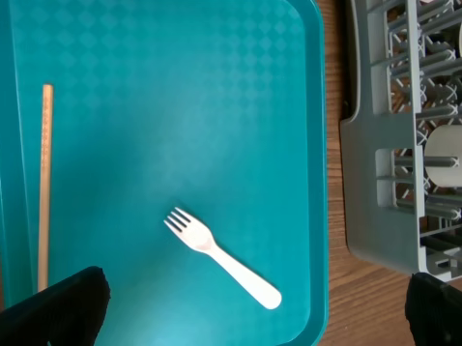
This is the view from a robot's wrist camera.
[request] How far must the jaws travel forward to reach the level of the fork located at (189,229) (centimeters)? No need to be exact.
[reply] 18 cm along the approach axis.
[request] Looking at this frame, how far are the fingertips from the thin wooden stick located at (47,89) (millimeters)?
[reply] About 267 mm from the thin wooden stick located at (47,89).
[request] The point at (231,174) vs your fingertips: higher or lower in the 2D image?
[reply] The point at (231,174) is higher in the 2D image.
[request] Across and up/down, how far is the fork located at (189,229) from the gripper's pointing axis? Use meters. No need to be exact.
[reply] The in-plane displacement from the gripper axis to the fork located at (189,229) amounts to 0.07 m to the left and 0.11 m down.
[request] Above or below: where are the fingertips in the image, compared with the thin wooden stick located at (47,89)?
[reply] The fingertips appear below the thin wooden stick located at (47,89) in the image.
